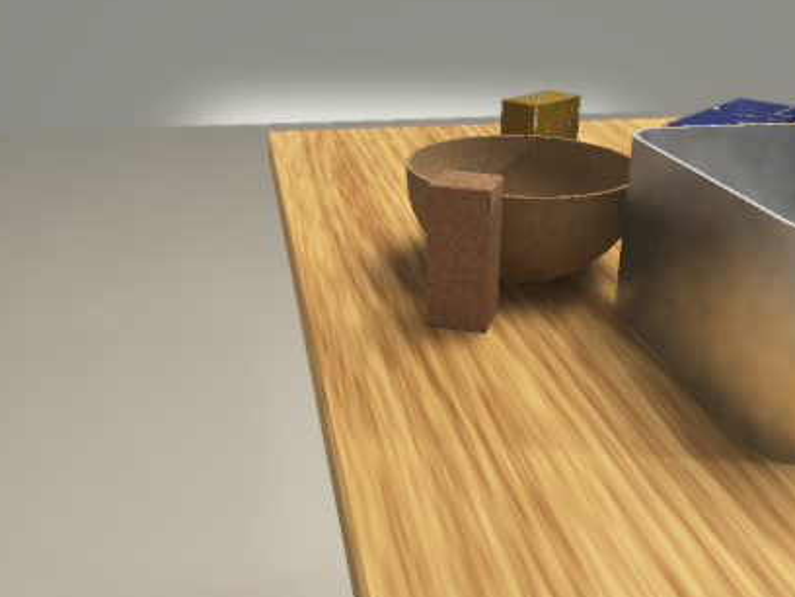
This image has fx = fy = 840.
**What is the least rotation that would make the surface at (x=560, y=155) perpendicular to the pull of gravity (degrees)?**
86 deg

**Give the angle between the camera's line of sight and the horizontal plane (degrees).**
24 deg

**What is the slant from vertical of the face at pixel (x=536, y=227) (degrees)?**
8 deg

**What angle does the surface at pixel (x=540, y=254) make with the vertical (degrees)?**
29 deg

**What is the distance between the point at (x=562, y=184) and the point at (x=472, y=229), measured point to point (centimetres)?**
16 cm

